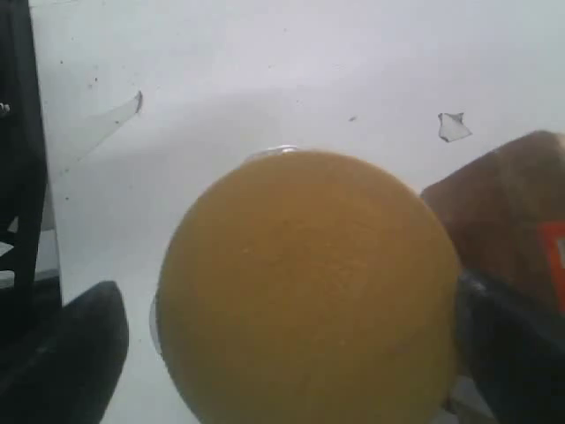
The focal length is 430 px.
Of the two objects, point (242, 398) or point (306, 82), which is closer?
point (242, 398)

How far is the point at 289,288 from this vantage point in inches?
5.04

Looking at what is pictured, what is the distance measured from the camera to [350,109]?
305mm

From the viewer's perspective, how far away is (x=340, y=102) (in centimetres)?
30.6

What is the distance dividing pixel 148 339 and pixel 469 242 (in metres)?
0.205

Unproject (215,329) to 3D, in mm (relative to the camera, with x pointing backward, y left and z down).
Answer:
(-126, 19, 40)

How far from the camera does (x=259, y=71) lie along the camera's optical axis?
0.311m

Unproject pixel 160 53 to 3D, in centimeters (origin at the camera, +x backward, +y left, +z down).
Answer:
(-31.5, 8.7, -10.0)

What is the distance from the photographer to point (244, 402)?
0.122m

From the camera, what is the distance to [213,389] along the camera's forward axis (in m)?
0.123

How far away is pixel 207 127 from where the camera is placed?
303 millimetres

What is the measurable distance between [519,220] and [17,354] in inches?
5.38

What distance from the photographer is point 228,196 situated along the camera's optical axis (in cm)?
13.4

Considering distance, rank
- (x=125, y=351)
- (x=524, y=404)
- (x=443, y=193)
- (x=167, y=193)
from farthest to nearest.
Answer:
(x=167, y=193) > (x=443, y=193) > (x=125, y=351) > (x=524, y=404)

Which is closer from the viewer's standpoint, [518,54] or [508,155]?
[508,155]

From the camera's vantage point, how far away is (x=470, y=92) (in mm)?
306

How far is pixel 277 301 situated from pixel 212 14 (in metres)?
0.257

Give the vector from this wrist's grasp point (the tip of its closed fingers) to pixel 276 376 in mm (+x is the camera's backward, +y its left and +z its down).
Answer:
(-3, 3, 18)

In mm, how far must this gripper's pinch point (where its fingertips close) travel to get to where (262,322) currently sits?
10

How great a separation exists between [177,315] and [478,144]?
247 mm

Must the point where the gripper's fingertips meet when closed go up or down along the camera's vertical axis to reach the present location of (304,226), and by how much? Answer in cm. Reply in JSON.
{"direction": "up", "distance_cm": 2.4}

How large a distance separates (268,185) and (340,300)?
0.040 metres

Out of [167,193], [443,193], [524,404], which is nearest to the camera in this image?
[524,404]

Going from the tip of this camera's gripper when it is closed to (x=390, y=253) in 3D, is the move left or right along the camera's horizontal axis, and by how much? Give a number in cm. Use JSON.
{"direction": "right", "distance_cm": 3.1}

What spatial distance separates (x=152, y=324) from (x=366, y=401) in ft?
0.627

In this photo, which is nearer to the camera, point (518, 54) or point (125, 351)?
point (125, 351)

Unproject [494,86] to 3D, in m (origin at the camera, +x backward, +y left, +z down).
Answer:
(-0.307, -0.149, -0.075)
